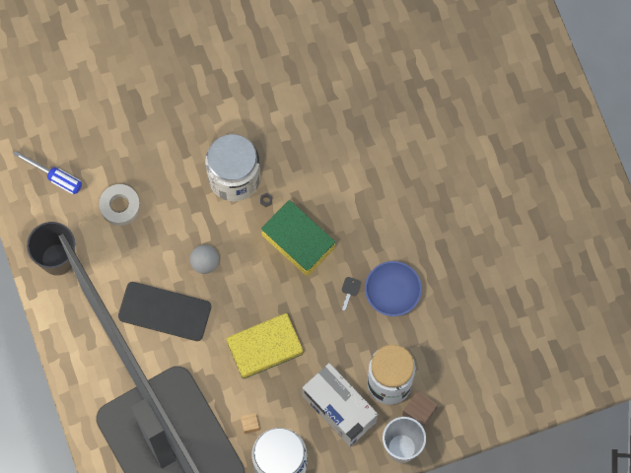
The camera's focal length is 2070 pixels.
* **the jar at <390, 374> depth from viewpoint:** 3.19 m
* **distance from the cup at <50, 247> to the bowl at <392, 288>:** 0.56 m
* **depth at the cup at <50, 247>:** 3.39 m
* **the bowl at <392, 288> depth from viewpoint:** 3.37 m
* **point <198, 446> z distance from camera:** 3.29 m
